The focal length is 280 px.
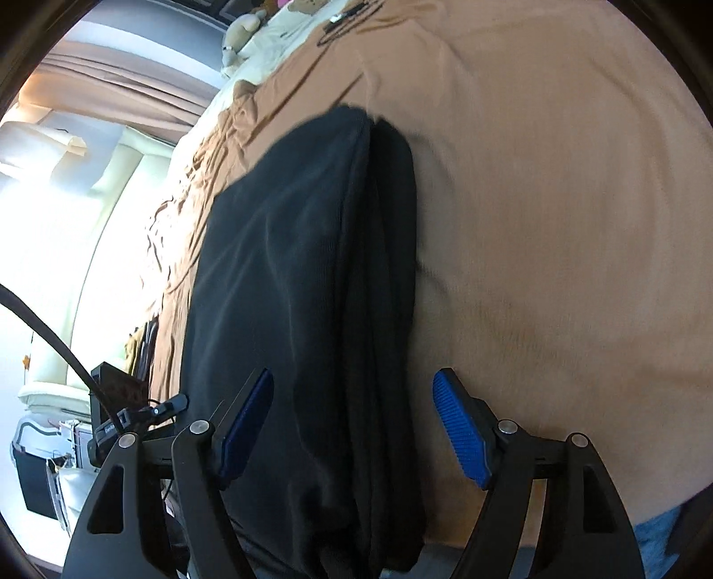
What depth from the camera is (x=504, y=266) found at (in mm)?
121

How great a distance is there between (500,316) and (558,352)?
33 mm

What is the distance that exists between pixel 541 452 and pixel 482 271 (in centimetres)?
8.9

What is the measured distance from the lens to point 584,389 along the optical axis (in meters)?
0.08

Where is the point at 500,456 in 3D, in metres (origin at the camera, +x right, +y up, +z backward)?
(0.041, -0.045, -0.062)

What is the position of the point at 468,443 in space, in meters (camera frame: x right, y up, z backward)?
(0.036, -0.046, -0.076)

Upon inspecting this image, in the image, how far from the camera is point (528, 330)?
107 millimetres

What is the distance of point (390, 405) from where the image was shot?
12.3 centimetres

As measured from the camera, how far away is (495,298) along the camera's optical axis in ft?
0.39

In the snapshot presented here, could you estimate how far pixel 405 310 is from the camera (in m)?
0.15

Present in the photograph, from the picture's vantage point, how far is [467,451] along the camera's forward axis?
0.08 meters

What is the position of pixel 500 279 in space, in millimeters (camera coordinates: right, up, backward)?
(69, 9, -121)

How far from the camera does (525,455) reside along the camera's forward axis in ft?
0.19

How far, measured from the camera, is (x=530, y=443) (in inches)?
2.45
